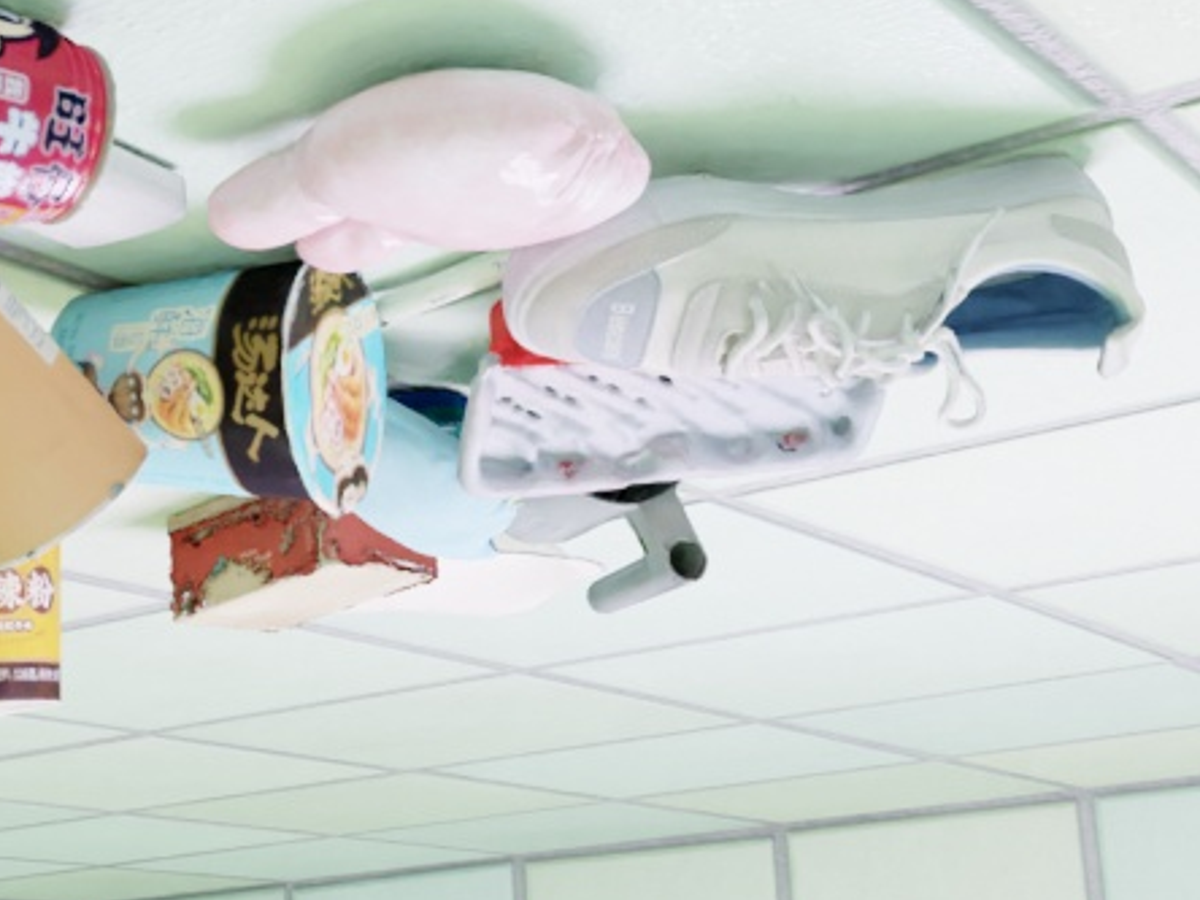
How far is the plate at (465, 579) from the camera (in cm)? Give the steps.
Edge pixels: (359, 604), (598, 567)
True span ≈ 14.8 cm
Span in pixels = √((598 - 359)² + (604 - 567)²) = 242 px
Focal length ≈ 2480 px
Distance from the camera = focal length · true span / span in pixels = 2480 · 14.8 / 242 = 151.7 cm
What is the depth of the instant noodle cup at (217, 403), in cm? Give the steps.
Edge pixels: (51, 331), (379, 331)
True span ≈ 13.6 cm
Span in pixels = 379 - 51 = 328 px
Distance from the camera = focal length · true span / span in pixels = 2480 · 13.6 / 328 = 102.8 cm
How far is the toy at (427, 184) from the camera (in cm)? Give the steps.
Edge pixels: (207, 215), (645, 148)
True span ≈ 15.5 cm
Span in pixels = √((645 - 207)² + (215 - 148)²) = 443 px
Distance from the camera = focal length · true span / span in pixels = 2480 · 15.5 / 443 = 86.8 cm
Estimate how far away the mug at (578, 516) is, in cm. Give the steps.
Edge pixels: (510, 535), (687, 513)
True span ≈ 8.4 cm
Span in pixels = √((687 - 510)² + (535 - 513)²) = 178 px
Distance from the camera = focal length · true span / span in pixels = 2480 · 8.4 / 178 = 117.0 cm
